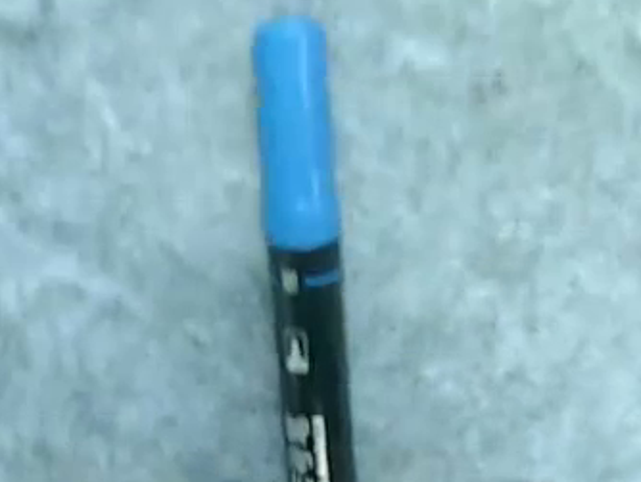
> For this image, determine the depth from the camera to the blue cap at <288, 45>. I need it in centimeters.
10.6
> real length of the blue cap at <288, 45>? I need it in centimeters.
2.9
